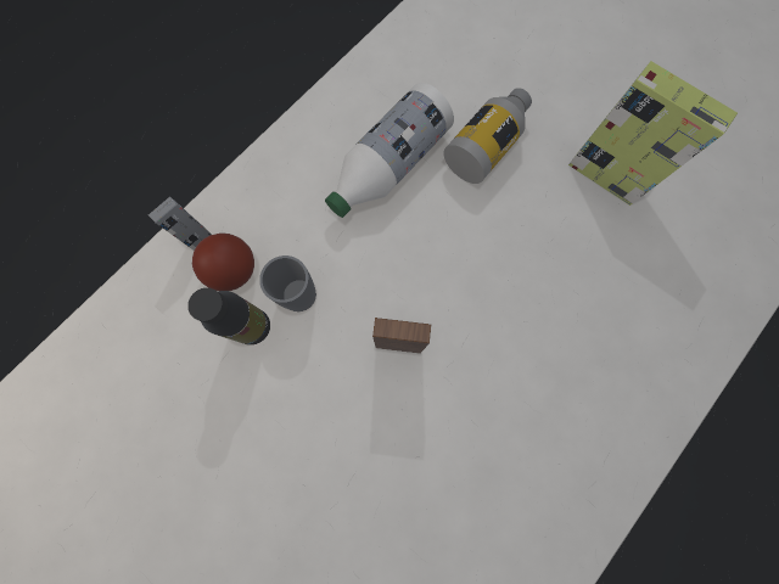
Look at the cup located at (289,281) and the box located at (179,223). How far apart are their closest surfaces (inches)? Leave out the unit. 4.4
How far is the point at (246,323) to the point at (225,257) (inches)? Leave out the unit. 3.3
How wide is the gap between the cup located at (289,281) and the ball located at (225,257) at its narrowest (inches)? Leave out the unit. 1.2
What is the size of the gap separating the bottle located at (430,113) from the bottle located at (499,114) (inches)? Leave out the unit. 0.6
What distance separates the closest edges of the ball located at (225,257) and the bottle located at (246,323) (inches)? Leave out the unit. 0.7
